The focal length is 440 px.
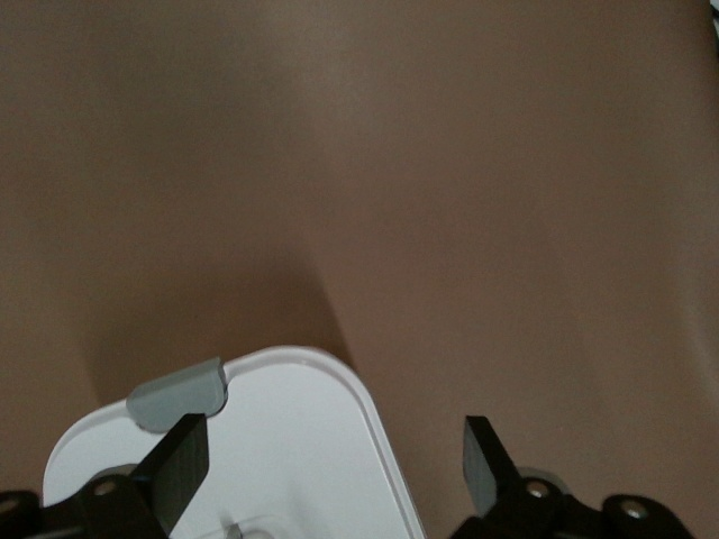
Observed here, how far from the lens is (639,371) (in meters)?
0.436

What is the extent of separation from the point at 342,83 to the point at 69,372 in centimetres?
39.7

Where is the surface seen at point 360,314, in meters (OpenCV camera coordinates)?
(-0.003, 0.040, 0.433)

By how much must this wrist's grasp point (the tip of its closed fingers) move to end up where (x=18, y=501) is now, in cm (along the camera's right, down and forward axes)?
(-6.8, -1.1, -6.6)

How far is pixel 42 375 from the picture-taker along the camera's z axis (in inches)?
17.10

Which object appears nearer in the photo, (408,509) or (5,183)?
(408,509)

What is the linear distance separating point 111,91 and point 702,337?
639 mm

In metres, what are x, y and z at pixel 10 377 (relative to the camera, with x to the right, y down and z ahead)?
(-0.354, 0.104, 0.434)

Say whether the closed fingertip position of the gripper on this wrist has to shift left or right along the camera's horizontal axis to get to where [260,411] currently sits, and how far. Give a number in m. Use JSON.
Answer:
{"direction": "left", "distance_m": 0.057}

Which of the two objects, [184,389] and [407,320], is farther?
[407,320]

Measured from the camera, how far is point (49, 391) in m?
0.435

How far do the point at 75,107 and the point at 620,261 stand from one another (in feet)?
1.847

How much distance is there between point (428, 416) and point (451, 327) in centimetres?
9.2

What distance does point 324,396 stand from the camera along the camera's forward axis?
11.19 inches

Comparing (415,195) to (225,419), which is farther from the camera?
(415,195)

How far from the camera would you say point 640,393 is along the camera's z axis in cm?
43.7

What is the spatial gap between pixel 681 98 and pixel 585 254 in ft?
0.593

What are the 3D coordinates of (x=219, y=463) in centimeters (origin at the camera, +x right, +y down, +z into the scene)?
(-9.4, 12.5, 28.5)

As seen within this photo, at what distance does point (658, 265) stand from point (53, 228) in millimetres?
607

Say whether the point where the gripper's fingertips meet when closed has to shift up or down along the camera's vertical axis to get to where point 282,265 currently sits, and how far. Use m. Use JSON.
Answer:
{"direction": "up", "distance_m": 0.071}

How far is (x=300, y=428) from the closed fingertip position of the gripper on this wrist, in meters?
0.130

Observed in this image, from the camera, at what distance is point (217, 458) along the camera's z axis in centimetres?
28.5

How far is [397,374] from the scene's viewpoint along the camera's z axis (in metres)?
0.435

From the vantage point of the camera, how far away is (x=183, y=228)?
1.412 ft

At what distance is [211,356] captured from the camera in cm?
43.4
